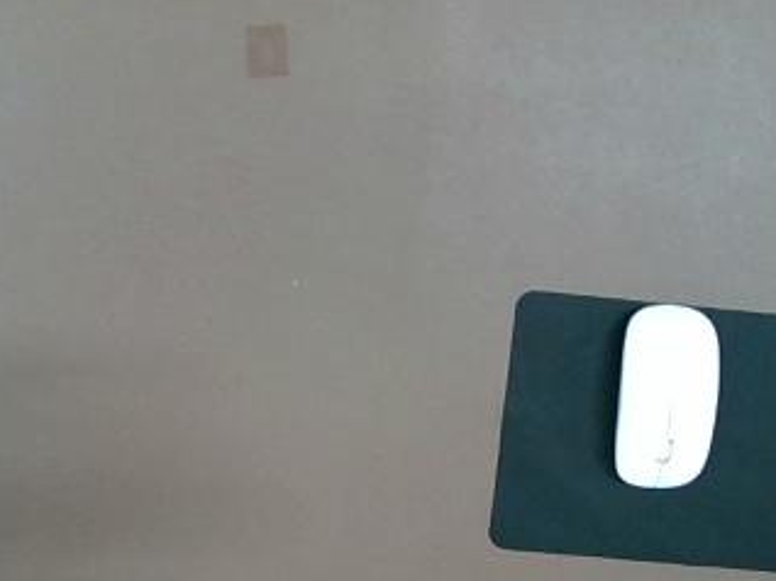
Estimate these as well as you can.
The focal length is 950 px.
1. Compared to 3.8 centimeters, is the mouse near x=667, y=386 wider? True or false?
true
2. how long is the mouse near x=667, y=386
Somewhere around 11.2 centimeters.
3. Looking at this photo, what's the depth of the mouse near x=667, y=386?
That's 56.1 centimeters.
